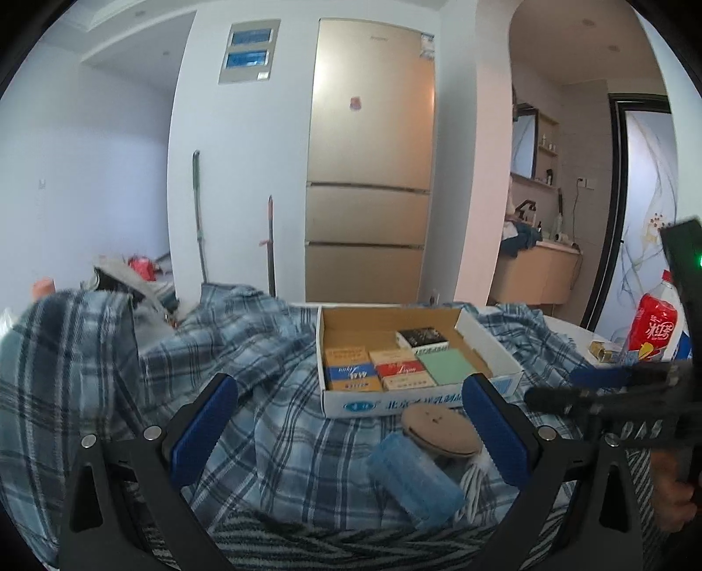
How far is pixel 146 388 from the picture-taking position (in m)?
0.196

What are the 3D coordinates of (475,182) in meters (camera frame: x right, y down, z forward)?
(0.615, -0.559, 1.139)

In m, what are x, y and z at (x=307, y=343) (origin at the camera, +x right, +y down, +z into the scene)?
(-0.062, 0.068, 0.380)

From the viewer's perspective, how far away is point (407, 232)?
3.682 feet

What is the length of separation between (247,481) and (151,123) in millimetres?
3732

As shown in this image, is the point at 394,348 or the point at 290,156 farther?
the point at 290,156

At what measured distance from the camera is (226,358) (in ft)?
0.974

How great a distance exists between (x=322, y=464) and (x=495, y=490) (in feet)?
0.520

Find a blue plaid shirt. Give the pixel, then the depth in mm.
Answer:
[272, 387], 286 mm

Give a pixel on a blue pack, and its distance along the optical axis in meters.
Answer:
(413, 479), 0.156 meters

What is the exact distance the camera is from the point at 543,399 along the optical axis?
0.126 m

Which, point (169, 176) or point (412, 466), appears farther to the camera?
point (169, 176)

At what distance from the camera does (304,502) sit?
0.162m

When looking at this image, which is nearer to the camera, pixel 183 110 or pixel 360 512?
pixel 360 512

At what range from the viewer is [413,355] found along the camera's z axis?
0.328 m

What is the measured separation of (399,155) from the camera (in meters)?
0.991

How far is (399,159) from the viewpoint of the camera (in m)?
0.997

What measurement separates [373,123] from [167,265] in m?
3.072

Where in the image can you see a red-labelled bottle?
(654, 325)

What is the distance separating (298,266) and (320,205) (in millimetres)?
667
